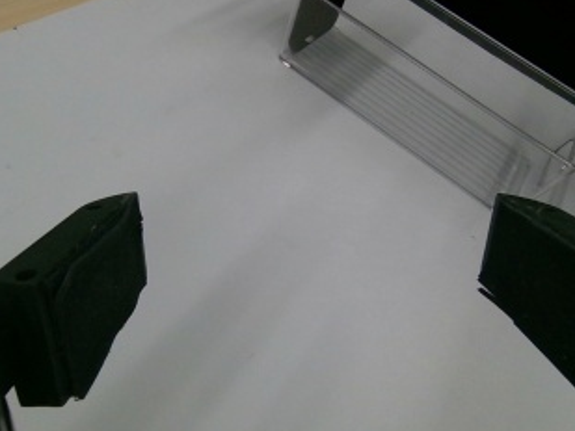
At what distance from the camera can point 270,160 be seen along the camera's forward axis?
1.015 ft

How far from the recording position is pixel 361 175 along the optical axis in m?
0.326

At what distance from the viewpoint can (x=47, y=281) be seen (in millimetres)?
63

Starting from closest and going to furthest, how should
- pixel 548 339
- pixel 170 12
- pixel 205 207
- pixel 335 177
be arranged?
pixel 548 339 → pixel 205 207 → pixel 335 177 → pixel 170 12

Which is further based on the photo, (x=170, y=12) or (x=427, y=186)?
(x=170, y=12)

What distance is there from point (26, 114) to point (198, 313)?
0.183 metres

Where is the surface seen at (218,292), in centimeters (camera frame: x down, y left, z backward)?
(4.7, 4.2, -24.5)

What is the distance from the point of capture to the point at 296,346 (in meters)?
0.240

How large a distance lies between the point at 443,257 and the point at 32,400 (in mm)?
287

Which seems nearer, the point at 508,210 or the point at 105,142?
the point at 508,210

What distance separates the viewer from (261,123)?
1.075 ft

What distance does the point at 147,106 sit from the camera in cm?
30.6

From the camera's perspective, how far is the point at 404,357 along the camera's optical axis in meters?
0.255

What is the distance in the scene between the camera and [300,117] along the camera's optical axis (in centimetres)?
34.2

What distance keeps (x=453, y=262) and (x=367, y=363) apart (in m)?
0.110

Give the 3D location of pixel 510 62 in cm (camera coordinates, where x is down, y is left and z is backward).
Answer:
(-14.3, -20.7, -37.2)

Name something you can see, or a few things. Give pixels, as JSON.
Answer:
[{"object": "clear ribbed plastic tray", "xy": [453, 121]}]

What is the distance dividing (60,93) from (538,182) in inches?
16.40
